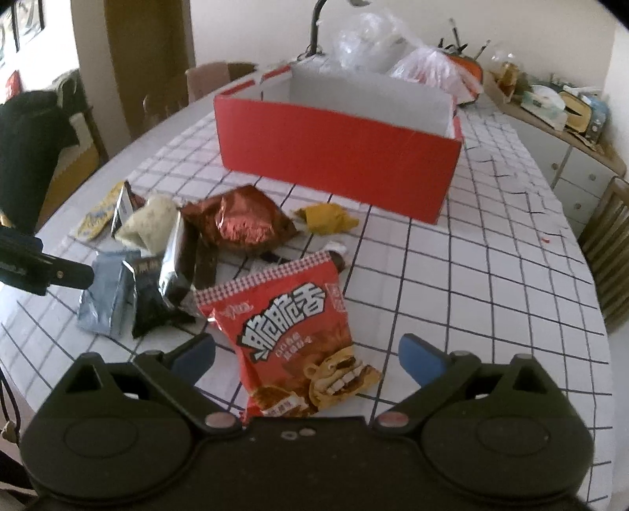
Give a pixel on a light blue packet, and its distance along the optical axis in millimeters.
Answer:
(108,295), 218 millimeters

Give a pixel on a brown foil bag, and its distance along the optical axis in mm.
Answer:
(240, 220), 230 mm

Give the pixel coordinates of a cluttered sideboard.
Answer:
(558,114)

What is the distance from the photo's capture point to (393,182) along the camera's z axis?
284 millimetres

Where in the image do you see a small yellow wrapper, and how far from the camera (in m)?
[328, 218], 0.278 m

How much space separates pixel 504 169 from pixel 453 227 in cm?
21.7

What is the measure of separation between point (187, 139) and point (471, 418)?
0.527 metres

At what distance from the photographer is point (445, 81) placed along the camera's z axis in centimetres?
51.0

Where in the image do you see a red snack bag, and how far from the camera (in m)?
[295, 334], 0.178 m

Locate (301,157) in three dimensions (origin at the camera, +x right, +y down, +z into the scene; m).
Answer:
(-0.009, -0.122, 0.308)

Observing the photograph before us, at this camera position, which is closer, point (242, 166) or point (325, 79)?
point (242, 166)

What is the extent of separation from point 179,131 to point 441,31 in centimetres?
99.9

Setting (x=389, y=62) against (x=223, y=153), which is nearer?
(x=223, y=153)

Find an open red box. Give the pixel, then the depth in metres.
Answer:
(334, 157), 0.290 metres

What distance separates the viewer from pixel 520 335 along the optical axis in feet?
0.704

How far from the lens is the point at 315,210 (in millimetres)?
279

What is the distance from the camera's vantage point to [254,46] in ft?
3.215

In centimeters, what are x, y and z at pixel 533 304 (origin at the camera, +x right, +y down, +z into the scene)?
(23.2, 3.8, 23.6)

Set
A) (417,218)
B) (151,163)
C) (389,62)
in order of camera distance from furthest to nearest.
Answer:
1. (389,62)
2. (151,163)
3. (417,218)

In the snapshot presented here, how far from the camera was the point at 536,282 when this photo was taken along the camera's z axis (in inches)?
9.99

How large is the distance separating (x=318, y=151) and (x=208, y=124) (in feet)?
1.024

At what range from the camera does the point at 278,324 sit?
178 mm

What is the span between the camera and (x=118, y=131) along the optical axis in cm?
173.0
